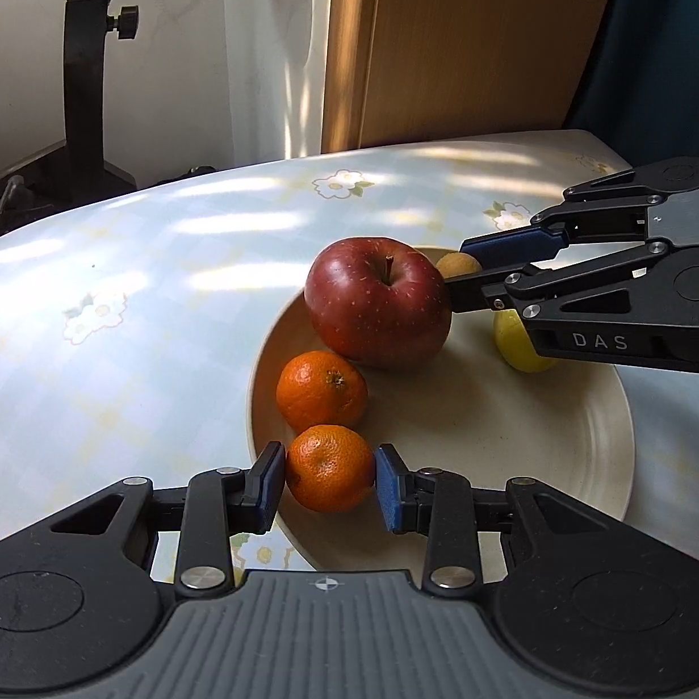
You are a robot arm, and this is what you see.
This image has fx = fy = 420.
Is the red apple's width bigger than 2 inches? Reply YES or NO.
YES
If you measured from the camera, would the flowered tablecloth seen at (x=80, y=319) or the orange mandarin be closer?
the orange mandarin
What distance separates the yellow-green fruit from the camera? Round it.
8 inches
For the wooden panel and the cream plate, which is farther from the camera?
the wooden panel
